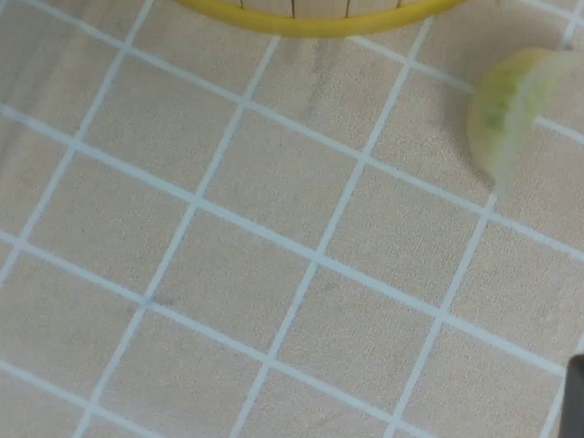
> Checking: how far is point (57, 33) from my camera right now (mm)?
286
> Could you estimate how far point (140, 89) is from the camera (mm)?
281
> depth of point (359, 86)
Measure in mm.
278
